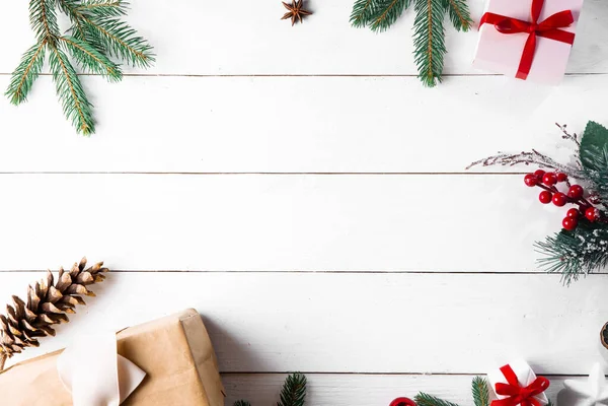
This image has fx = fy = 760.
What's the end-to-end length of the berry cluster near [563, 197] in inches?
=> Around 3 in.
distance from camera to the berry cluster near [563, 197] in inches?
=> Around 29 in.
